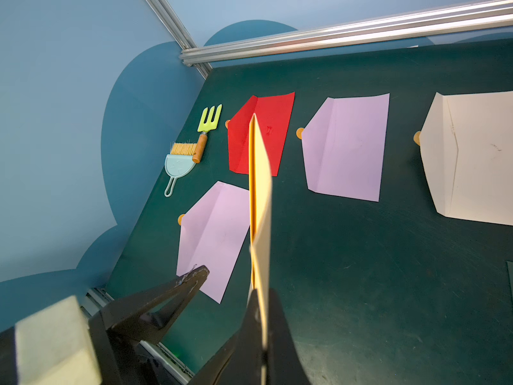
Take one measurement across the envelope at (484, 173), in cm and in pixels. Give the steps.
True size ≈ 22.0 cm
Edge pixels: (470, 94), (493, 222)
Size in the image = √((493 - 470)² + (222 - 94)²) = 130 px
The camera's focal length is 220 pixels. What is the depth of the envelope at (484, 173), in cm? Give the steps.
Distance = focal length × true size / size in the image = 220 × 22.0 / 130 = 37.2 cm
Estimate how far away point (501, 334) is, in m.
0.27
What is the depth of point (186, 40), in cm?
68.1
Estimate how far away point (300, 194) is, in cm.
44.9
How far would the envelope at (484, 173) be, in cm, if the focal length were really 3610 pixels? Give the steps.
Distance = focal length × true size / size in the image = 3610 × 22.0 / 130 = 610.9 cm
